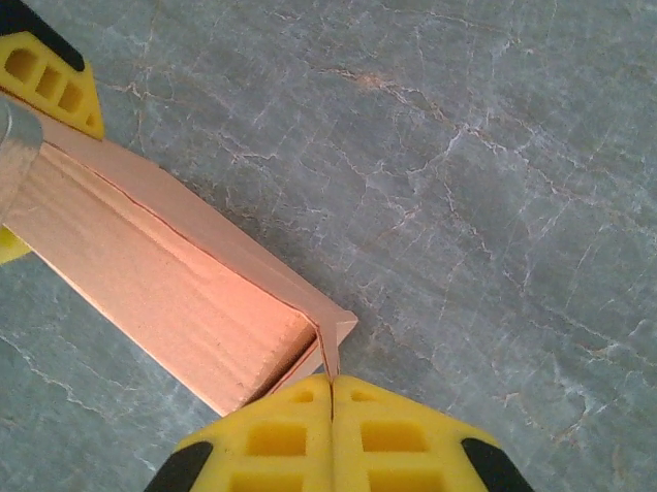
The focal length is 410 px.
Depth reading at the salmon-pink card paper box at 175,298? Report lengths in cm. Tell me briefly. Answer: Roughly 12.0 cm.
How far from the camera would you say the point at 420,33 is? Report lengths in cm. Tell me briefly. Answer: 24.2 cm or so.
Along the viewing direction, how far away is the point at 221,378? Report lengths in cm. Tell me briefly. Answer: The depth is 11.5 cm.
